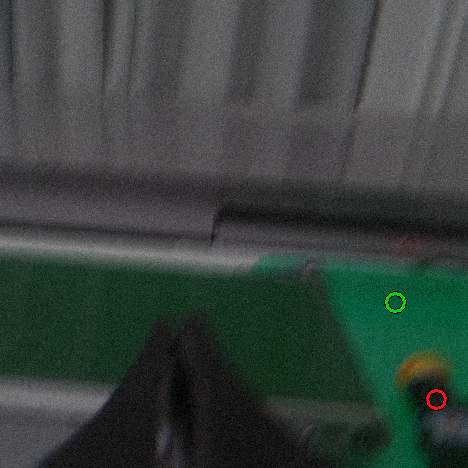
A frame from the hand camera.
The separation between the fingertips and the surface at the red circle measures 29.8 cm.
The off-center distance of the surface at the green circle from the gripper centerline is 22.1 cm right.
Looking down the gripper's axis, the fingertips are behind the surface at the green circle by 34.6 cm.
